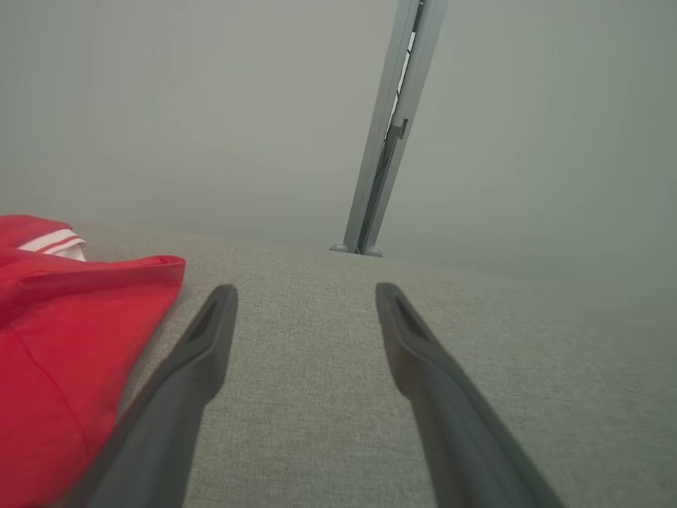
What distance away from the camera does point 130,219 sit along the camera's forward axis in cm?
65.9

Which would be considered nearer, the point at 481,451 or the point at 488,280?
the point at 481,451

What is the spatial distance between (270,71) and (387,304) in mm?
570

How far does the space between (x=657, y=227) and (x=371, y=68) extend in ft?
2.253

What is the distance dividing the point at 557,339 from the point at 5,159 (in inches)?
35.19

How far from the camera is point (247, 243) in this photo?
41.4 cm

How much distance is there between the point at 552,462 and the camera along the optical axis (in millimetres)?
225

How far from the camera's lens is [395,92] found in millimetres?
596

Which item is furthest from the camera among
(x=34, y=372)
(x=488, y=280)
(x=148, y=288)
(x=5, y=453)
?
(x=488, y=280)

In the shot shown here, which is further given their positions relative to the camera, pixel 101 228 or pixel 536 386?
pixel 101 228

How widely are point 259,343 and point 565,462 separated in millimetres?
213

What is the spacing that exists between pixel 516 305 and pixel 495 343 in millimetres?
102

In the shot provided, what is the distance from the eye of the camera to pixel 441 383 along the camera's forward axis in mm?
71

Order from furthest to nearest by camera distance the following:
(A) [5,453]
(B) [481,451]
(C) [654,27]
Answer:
(C) [654,27] → (A) [5,453] → (B) [481,451]

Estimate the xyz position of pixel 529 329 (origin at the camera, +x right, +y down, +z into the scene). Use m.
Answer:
(0.187, 0.075, 0.357)

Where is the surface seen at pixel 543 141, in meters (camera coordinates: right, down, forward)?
(0.371, -0.204, 0.653)

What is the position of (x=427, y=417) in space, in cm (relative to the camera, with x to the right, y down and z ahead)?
(1.7, 3.2, 7.0)

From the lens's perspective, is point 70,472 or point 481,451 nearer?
point 481,451

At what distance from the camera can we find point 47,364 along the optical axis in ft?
0.535

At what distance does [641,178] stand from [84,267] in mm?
908

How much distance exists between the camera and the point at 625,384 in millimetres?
311

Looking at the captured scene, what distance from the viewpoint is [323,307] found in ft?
1.034

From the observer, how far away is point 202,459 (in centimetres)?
18.0
